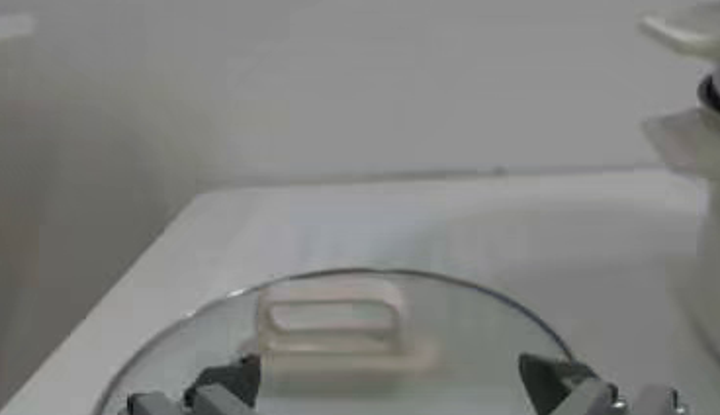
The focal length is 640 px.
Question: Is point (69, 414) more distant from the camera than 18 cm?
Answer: Yep

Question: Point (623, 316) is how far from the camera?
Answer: Roughly 43.0 cm

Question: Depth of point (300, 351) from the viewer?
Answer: Roughly 35.5 cm

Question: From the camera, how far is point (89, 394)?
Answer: Roughly 39.5 cm

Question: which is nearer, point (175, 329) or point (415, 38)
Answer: Point (175, 329)

